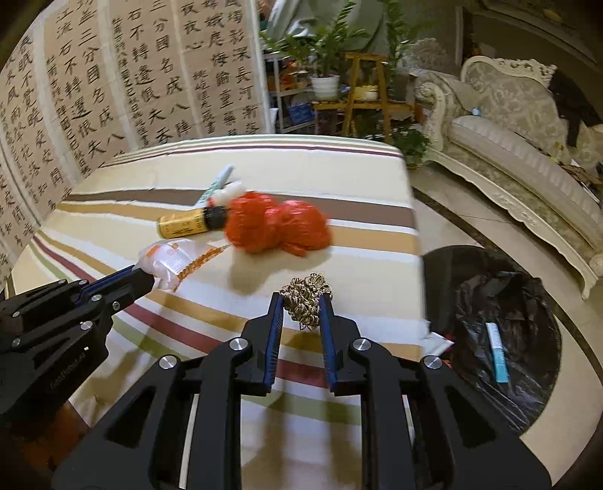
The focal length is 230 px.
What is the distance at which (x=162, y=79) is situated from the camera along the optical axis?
0.633 metres

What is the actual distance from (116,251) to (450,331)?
44.9 centimetres

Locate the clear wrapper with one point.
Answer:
(170, 264)

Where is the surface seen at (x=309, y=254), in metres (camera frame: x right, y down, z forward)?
(0.006, 0.009, 0.187)

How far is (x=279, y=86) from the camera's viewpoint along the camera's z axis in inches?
43.60

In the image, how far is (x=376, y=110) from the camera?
113.8 centimetres

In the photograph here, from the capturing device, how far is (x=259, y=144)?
357mm

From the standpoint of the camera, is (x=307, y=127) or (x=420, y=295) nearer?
(x=420, y=295)

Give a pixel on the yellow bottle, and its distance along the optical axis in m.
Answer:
(185, 224), 0.202 m

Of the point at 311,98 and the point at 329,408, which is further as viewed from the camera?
the point at 311,98

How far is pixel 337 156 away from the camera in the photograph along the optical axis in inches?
12.04

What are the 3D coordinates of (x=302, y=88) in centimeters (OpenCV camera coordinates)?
(0.4, -93.9, 118.7)

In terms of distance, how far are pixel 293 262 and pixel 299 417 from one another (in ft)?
0.376

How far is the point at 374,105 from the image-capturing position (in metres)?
1.028

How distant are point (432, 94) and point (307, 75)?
31.94 inches

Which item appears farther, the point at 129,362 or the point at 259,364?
the point at 129,362

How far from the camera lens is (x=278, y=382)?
12.0 centimetres

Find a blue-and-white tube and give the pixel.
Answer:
[498,352]

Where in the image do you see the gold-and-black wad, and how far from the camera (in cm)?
(307, 303), 12.6 cm

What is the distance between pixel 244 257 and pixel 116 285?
0.107m

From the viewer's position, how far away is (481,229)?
3.410ft
